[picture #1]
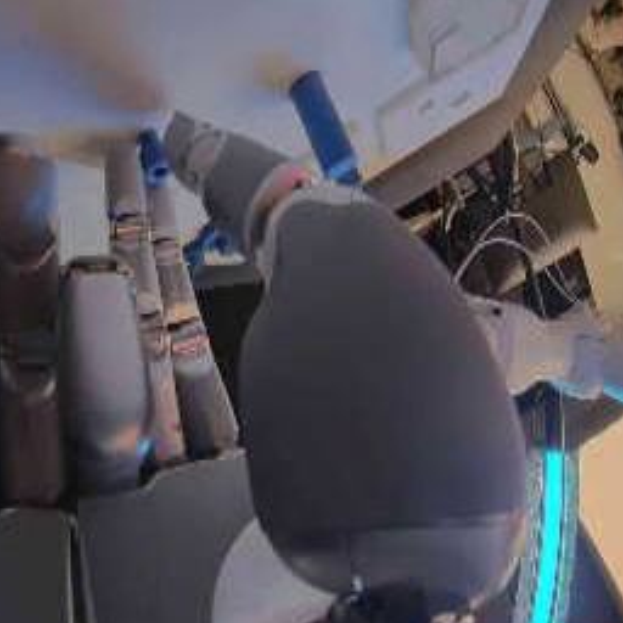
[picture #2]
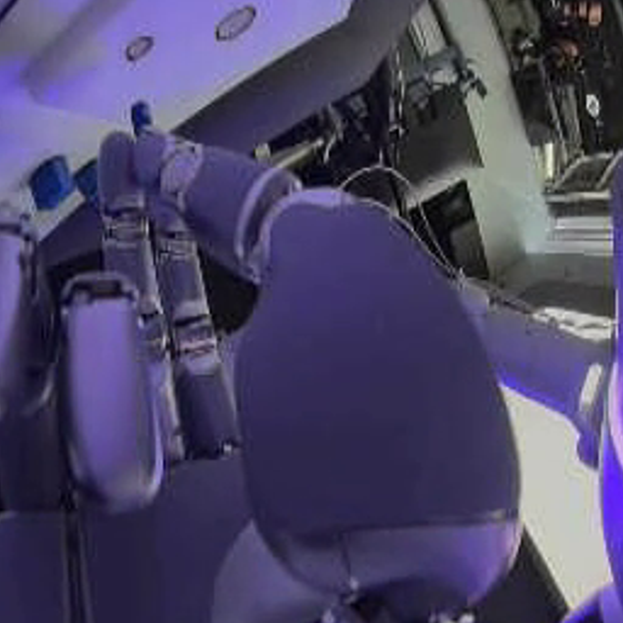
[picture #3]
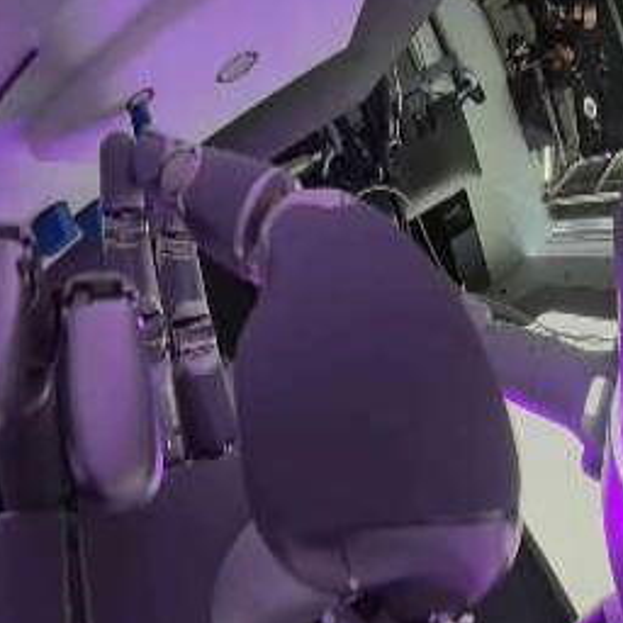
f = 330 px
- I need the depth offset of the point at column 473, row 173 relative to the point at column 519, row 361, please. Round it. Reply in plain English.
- Subtracting the depth of the point at column 519, row 361 from that of the point at column 473, row 173 gives 96 centimetres.
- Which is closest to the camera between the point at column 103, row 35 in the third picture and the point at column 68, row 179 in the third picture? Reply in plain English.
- Of the point at column 103, row 35 in the third picture and the point at column 68, row 179 in the third picture, the shallower in depth is the point at column 103, row 35 in the third picture.
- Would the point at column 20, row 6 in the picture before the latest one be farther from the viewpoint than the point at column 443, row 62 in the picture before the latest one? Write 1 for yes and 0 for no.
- 0
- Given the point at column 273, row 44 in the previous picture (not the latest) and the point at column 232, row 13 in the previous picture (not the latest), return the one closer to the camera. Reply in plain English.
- Weighing the point at column 273, row 44 in the previous picture (not the latest) against the point at column 232, row 13 in the previous picture (not the latest) for camera distance, the nearer is the point at column 232, row 13 in the previous picture (not the latest).
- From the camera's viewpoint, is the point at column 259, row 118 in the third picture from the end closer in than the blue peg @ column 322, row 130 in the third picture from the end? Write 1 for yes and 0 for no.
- 0
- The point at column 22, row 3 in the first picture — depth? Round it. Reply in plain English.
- The point at column 22, row 3 in the first picture is at a depth of 5 centimetres.
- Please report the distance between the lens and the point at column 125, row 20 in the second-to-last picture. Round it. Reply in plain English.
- The depth of the point at column 125, row 20 in the second-to-last picture is 8 centimetres.
